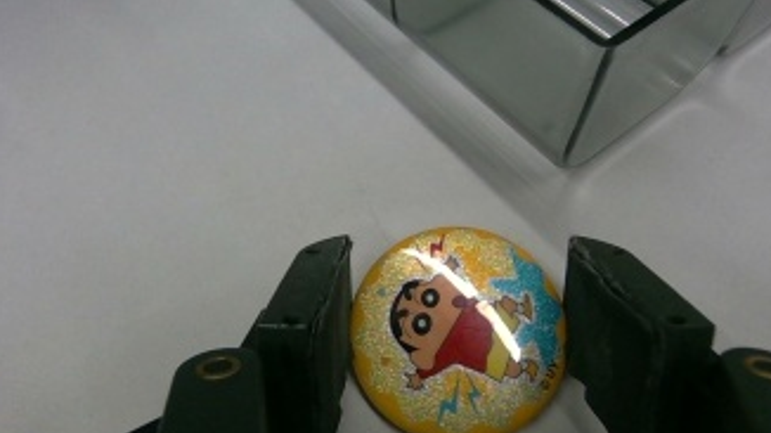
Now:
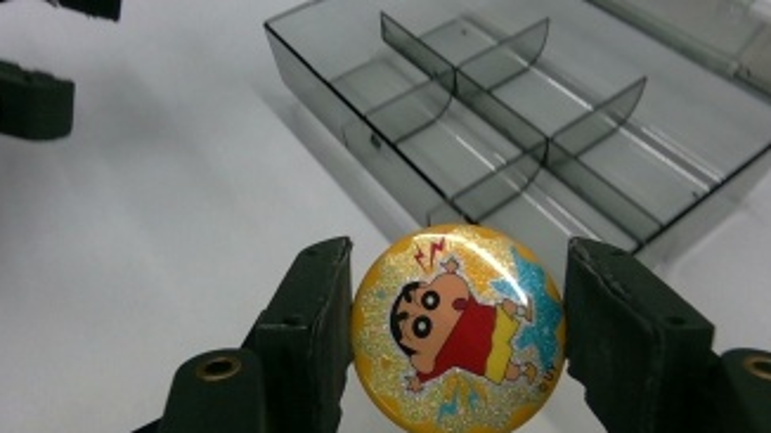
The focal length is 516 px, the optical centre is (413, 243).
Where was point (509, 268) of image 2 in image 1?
moved
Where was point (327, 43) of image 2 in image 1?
out of view
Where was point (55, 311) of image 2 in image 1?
out of view
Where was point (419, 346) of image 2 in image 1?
moved
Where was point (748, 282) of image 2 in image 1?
out of view
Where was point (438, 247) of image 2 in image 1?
moved
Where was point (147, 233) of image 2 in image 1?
out of view
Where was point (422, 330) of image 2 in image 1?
moved
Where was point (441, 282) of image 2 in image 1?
moved
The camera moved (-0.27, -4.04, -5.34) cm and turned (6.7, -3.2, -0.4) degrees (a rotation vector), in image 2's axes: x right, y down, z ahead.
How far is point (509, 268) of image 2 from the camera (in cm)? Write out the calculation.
Same point in image 1: it moved, so can't triangulate
Depth ≈ 9.0 cm
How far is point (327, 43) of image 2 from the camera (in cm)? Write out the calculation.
Same point in image 1: out of view, so can't triangulate
Depth ≈ 25.2 cm
